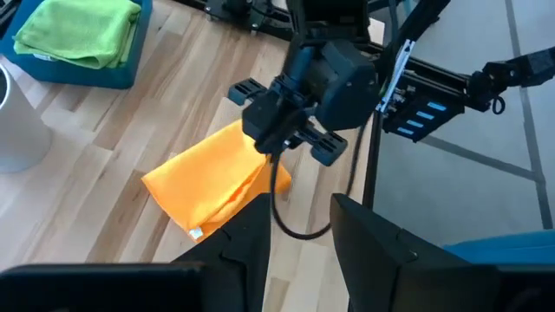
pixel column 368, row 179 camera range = 55 centimetres
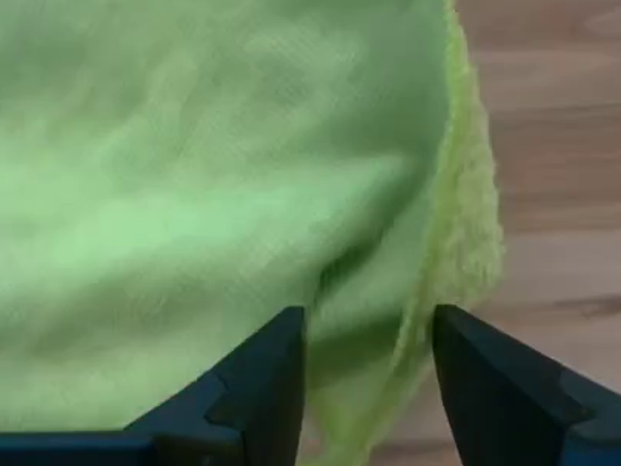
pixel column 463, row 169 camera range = 12 centimetres
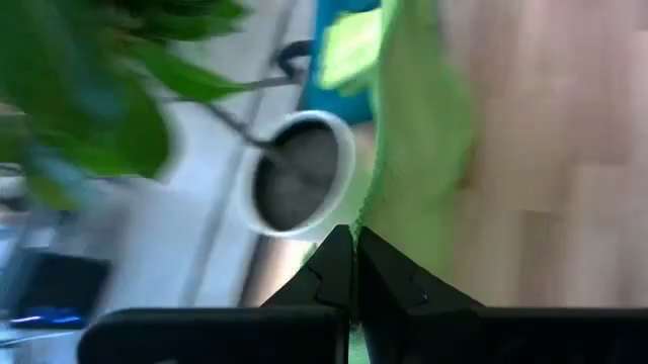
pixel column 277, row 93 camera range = 209 centimetres
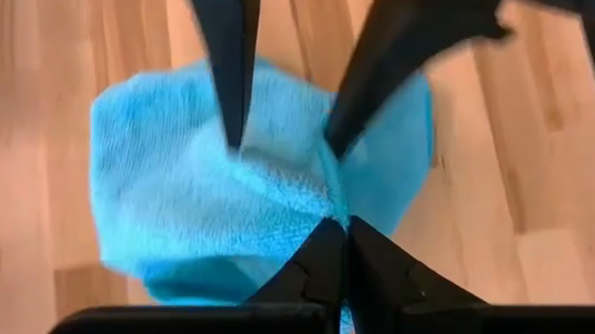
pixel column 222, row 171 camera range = 22 centimetres
